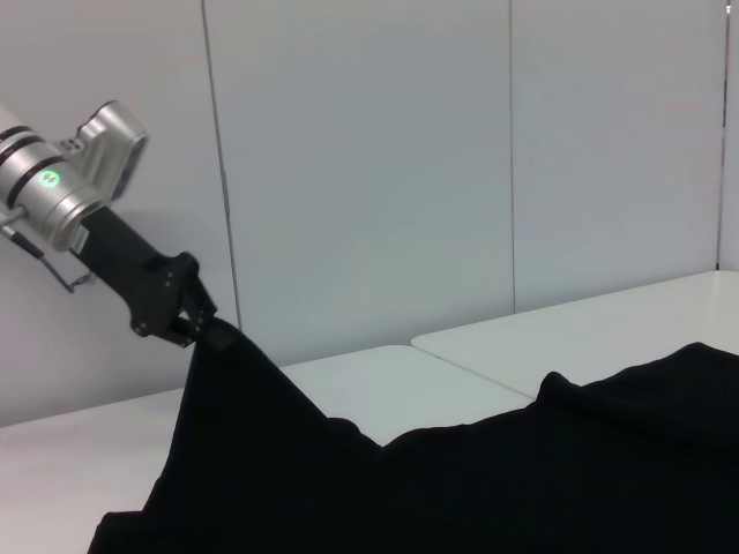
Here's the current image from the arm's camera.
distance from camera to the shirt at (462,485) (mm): 497
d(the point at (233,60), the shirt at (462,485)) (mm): 505
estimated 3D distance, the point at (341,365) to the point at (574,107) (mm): 487
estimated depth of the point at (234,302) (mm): 808
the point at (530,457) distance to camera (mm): 537
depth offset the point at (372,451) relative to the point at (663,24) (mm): -455
